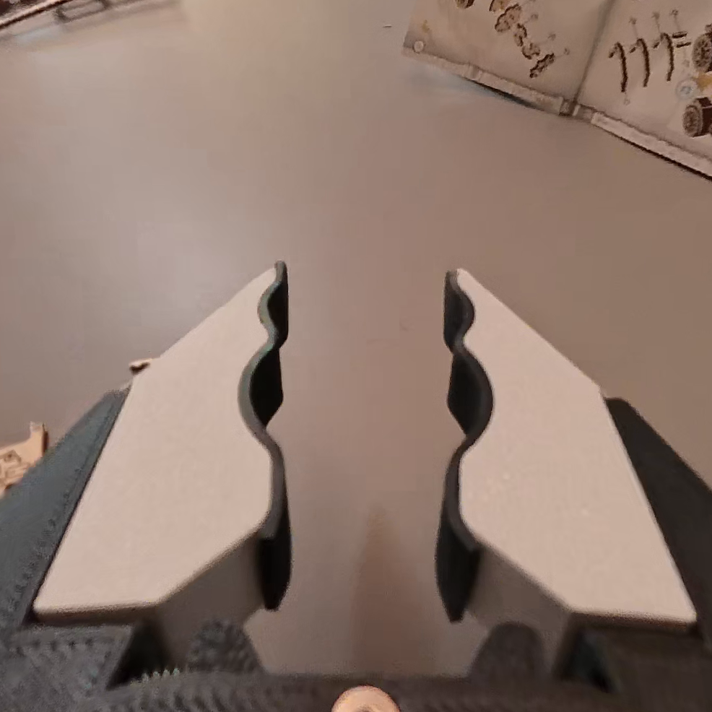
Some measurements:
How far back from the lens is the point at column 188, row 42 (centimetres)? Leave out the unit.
32.6
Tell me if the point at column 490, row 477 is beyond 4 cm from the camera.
Yes.
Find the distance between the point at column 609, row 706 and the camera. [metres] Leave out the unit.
0.053
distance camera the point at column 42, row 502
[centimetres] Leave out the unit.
7.6
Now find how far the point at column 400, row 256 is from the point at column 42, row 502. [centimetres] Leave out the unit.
17.3
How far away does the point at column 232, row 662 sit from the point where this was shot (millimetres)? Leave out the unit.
60
